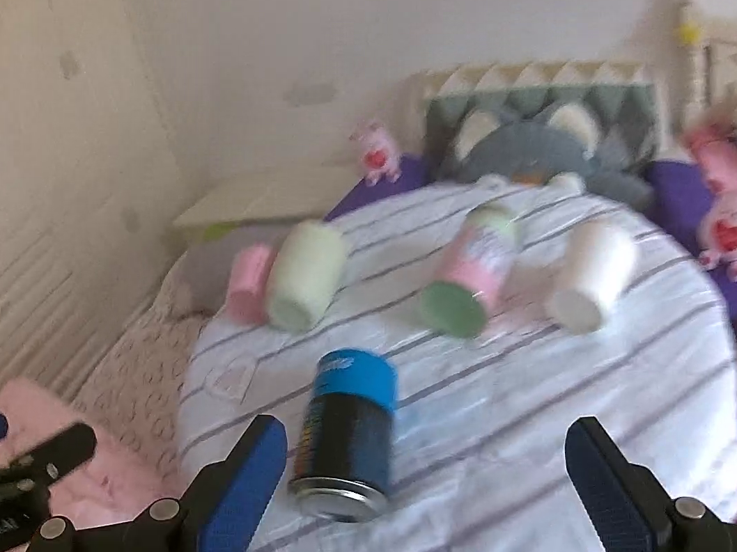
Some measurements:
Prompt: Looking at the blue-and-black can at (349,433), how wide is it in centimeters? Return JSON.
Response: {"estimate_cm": 6.0}

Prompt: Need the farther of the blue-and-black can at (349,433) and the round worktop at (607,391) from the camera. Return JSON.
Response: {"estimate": "round worktop"}

